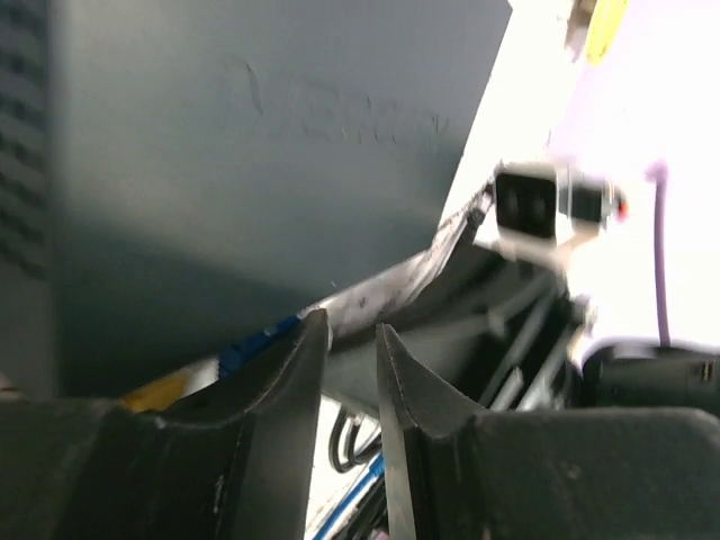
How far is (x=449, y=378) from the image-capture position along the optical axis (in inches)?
7.99

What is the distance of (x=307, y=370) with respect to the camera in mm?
112

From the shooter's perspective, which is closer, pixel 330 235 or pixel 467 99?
pixel 330 235

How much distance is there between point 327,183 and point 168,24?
52mm

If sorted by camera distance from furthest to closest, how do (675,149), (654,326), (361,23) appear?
(654,326)
(675,149)
(361,23)

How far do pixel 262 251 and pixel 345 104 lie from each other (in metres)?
0.037

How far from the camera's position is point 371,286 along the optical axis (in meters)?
0.226

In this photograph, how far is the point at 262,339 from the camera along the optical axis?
0.380ft

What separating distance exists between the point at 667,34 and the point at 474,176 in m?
0.460

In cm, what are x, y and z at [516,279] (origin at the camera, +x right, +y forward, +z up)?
(7.2, 20.7, -0.2)

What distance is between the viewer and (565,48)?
0.420 meters

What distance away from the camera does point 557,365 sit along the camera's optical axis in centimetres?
20.7

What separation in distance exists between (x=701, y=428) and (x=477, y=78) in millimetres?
153

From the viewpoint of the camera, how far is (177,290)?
0.075m

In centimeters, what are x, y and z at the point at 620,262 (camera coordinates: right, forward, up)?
(37.0, 62.8, 1.8)

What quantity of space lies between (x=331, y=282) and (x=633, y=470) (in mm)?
100

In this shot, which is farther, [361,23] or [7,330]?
[361,23]

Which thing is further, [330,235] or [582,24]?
[582,24]

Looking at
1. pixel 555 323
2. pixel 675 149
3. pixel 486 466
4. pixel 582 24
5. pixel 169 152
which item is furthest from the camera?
pixel 675 149

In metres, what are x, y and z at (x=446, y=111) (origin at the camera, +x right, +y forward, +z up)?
(0.028, 0.146, 0.054)

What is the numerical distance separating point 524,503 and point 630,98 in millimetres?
708

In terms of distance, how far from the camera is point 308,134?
0.089m

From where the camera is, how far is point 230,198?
0.253 ft
